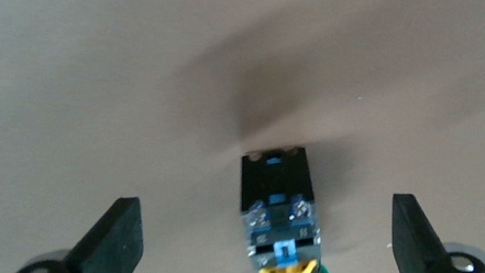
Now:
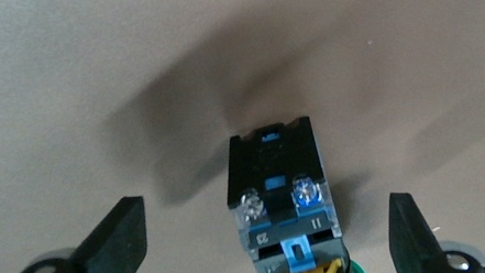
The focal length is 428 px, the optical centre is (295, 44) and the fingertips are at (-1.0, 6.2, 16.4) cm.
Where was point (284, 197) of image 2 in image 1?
[282, 210]
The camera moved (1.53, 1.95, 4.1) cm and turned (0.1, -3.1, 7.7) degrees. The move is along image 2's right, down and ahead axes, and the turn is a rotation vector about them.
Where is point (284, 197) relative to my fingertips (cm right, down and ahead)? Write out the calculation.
In image 1: (282, 210)
Lens distortion: small
Without the rotation = (282, 210) rotated by (-0.1, 3.1, -7.7) degrees = (328, 210)
Disparity in x = 328 - 284 = 44 px
Pixels from centre = 328 - 295 = 33 px
Depth = (focal length * move right - pixels from centre * move ahead) / disparity = (428 * 1.53 - 33 * 4.1) / 44 = (654.84 - 135.3) / 44 = 519.54 / 44 = 11.8 cm
Right of the camera = (x - centre x) * depth / focal length = (284 - 295) * 11.8 / 428 = -0.3 cm
Down from the camera = (y - centre y) * depth / focal length = (197 - 44) * 11.8 / 428 = 4.2 cm
Offset = (right, down, depth) - fingertips = (-0.3, 4.2, 11.8) - (-1.0, 6.2, 16.4) = (0.7, -2.0, -4.6) cm
Would closing now pinch that exact spot? no
